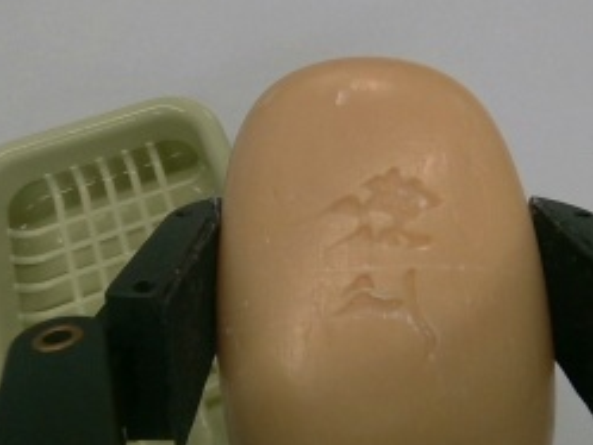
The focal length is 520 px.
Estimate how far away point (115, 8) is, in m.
0.237
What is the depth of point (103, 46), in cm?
22.7
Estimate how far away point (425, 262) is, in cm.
7.7
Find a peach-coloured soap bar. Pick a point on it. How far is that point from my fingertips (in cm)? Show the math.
Where the fingertips would meet: at (365, 239), depth ~ 11.4 cm
Peach-coloured soap bar: at (386, 351), depth ~ 7.2 cm
Forward = object depth - fingertip depth = 7.2 - 11.4 = -4.2 cm
Right of the fingertips ~ -0.1 cm
Down from the fingertips ~ 1.3 cm
Straight-line distance = sqrt(forward**2 + right**2 + down**2) = sqrt((-4.2)**2 + (-0.1)**2 + 1.3**2) = 4.4 cm
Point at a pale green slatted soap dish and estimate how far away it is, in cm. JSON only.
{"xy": [67, 196], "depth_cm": 17.6}
